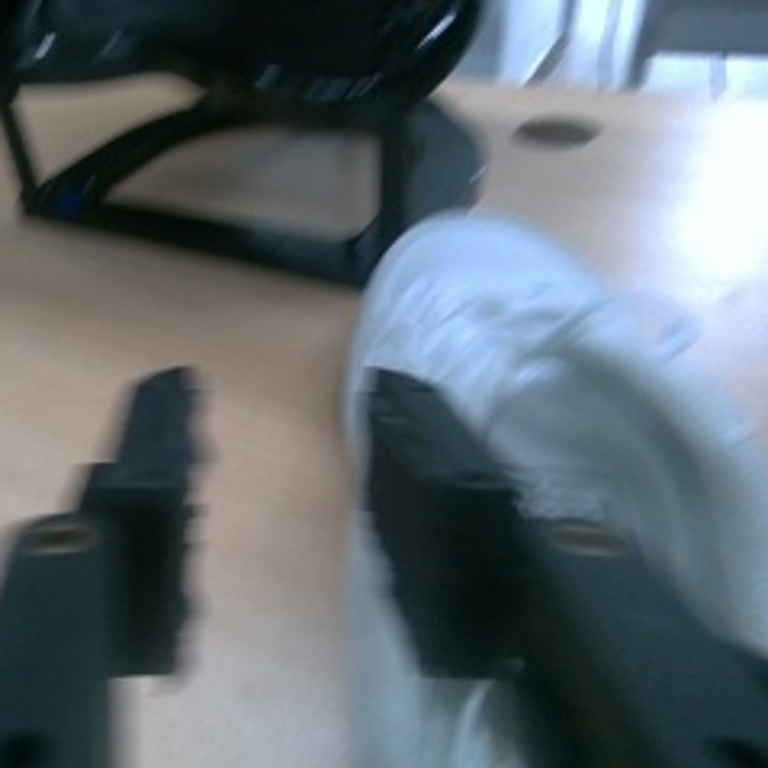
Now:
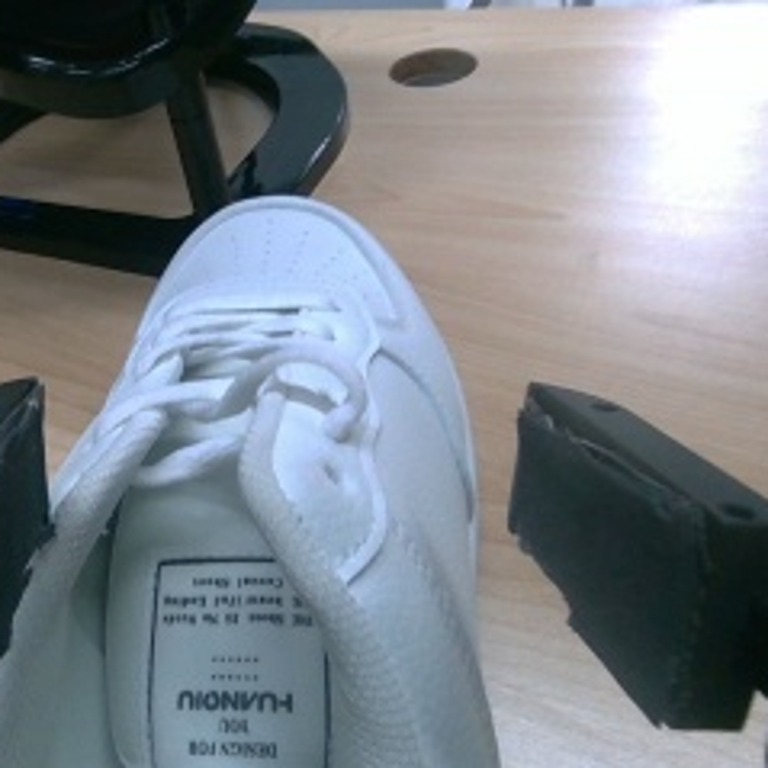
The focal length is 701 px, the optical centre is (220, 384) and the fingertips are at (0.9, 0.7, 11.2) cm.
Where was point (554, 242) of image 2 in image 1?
[694, 284]
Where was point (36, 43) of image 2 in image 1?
[272, 60]
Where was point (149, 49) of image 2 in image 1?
[375, 77]
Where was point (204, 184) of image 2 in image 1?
[395, 201]
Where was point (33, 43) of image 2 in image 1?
[269, 60]
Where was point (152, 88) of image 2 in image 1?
[368, 112]
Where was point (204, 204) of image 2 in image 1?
[390, 218]
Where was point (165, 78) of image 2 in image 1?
[378, 106]
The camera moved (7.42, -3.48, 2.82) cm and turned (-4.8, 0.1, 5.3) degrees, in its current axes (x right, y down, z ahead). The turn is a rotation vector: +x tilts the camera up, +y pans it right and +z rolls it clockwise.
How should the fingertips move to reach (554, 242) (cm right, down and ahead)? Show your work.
Same point in image 1: (694, 284)
Lens distortion: small
With the camera's turn undone = (694, 284) rotated by (4.8, -0.1, -5.3) degrees = (687, 179)
Parallax in x = 687 - 554 = 133 px
Pixels from centre = 687 - 220 = 467 px
Depth = (focal length * move right - pixels from centre * move ahead) / parallax = (701 * 7.42 - 467 * 2.82) / 133 = (5201.42 - 1316.94) / 133 = 3884.48 / 133 = 29.2 cm
Right of the camera = (x - centre x) * depth / focal length = (554 - 220) * 29.2 / 701 = 13.9 cm
Down from the camera = (y - centre y) * depth / focal length = (242 - 384) * 29.2 / 701 = -5.9 cm
Offset = (right, down, depth) - fingertips = (13.9, -5.9, 29.2) - (0.9, 0.7, 11.2) = (13.0, -6.6, 18.0) cm
Between the fingers? no
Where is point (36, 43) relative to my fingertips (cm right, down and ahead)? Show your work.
Same point in image 1: (272, 60)
Lens distortion: small
With the camera's turn undone = (272, 60) rotated by (4.8, -0.1, -5.3) degrees = (239, -18)
Parallax in x = 239 - 36 = 203 px
Pixels from centre = 239 - 220 = 19 px
Depth = (focal length * move right - pixels from centre * move ahead) / parallax = (701 * 7.42 - 19 * 2.82) / 203 = (5201.42 - 53.58) / 203 = 5147.84 / 203 = 25.4 cm
Right of the camera = (x - centre x) * depth / focal length = (36 - 220) * 25.4 / 701 = -6.7 cm
Down from the camera = (y - centre y) * depth / focal length = (43 - 384) * 25.4 / 701 = -12.4 cm
Offset = (right, down, depth) - fingertips = (-6.7, -12.4, 25.4) - (0.9, 0.7, 11.2) = (-7.6, -13.1, 14.2) cm
Between the fingers? no
